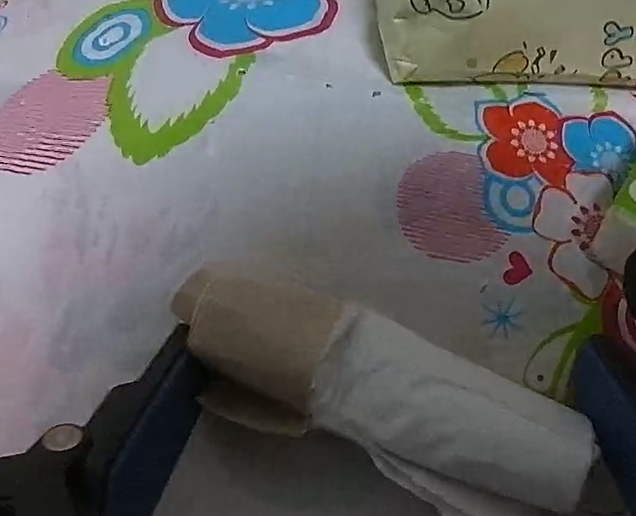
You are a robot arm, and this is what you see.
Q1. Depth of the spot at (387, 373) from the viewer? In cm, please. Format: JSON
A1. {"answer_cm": 9.9}

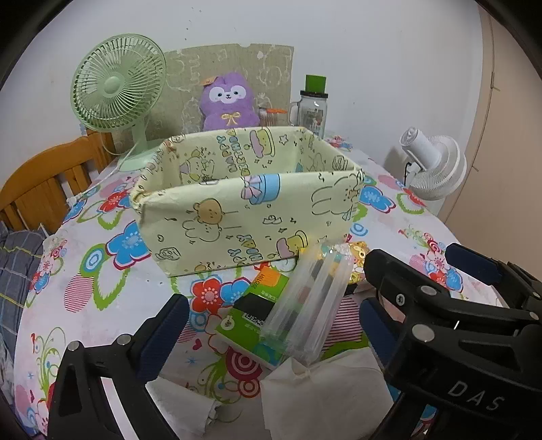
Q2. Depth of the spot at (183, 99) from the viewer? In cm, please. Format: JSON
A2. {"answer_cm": 45.4}

